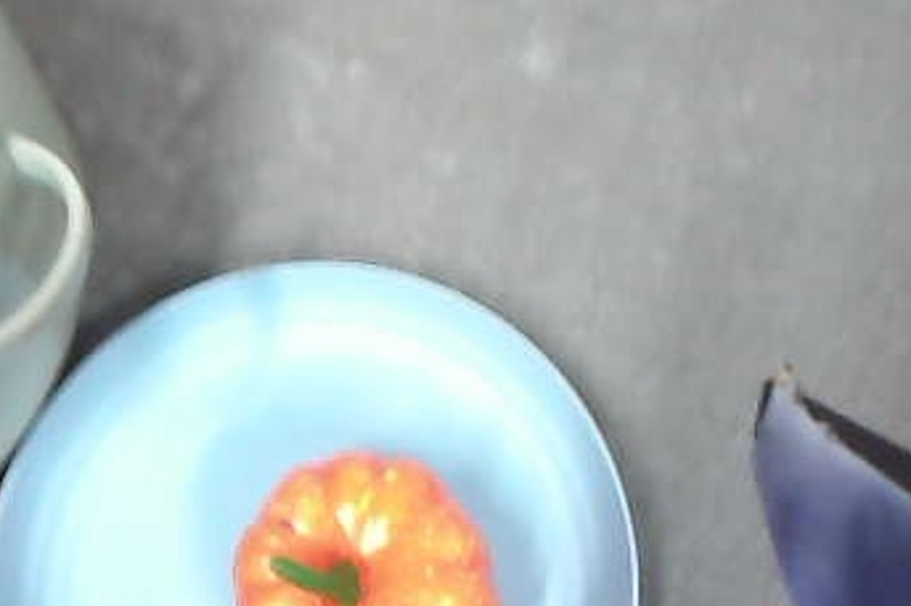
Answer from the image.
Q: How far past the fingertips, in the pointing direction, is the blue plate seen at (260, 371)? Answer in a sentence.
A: Only counting the approach direction, the blue plate seen at (260, 371) is forward of the fingertip plane by 25.1 centimeters.
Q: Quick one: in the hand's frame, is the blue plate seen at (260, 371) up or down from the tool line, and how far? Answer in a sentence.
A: For the arm to point straight at the blue plate seen at (260, 371), its up/down shift in gripper coordinates is 14.2 centimeters down.
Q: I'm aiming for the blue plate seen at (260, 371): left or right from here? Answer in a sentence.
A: With respect to the fingers, the blue plate seen at (260, 371) is located on the left.
